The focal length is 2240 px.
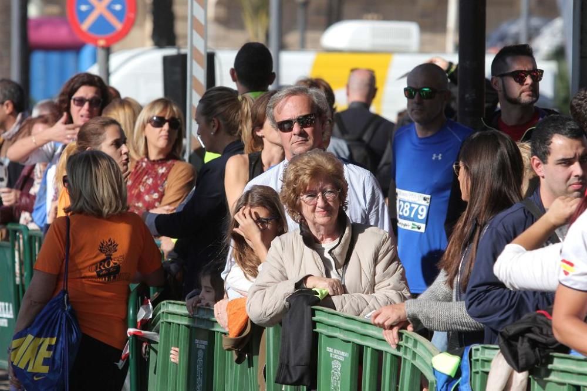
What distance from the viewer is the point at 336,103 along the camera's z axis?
117ft

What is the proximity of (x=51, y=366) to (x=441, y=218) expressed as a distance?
252 cm

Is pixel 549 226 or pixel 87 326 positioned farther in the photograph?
pixel 87 326

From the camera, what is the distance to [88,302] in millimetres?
11828

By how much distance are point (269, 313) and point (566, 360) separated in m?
2.62

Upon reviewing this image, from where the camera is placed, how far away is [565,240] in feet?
21.7

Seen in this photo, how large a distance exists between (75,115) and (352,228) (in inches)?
279

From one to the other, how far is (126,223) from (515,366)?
5.31m

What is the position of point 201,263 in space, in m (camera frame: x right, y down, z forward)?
(-0.50, 0.37, 12.27)

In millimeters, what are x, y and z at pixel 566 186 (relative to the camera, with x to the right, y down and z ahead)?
(1000, -34, 8195)

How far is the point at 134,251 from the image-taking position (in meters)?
12.0

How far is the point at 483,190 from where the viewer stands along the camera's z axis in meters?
9.15

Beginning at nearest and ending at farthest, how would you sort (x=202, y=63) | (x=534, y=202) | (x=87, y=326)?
(x=534, y=202) < (x=87, y=326) < (x=202, y=63)

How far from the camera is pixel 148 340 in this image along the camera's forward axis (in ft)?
39.3

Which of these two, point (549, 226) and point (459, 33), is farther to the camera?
point (459, 33)

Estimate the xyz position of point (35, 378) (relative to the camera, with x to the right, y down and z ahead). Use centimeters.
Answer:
(-134, 95, 1161)

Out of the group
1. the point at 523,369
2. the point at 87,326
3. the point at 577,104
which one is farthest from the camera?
the point at 87,326

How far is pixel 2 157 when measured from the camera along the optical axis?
1952cm

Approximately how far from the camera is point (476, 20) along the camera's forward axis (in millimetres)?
13766

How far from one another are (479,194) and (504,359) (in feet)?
7.28

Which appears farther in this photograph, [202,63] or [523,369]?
[202,63]

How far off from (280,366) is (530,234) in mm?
1937

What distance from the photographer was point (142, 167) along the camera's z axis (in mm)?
14672
